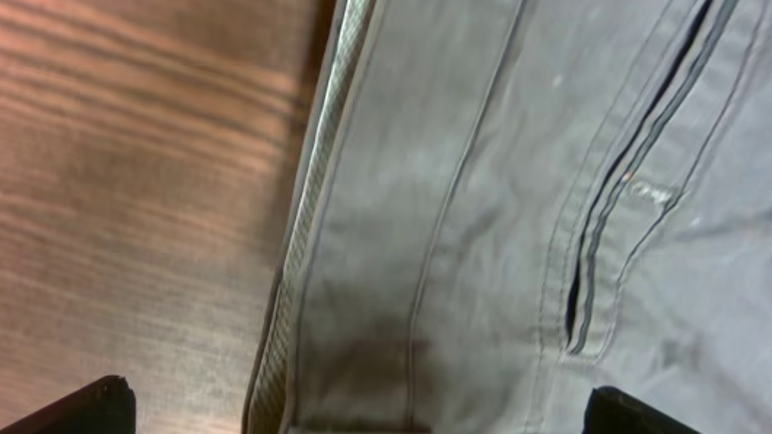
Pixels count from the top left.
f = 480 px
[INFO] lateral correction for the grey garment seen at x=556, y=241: right
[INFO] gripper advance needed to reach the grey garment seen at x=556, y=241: 94 mm
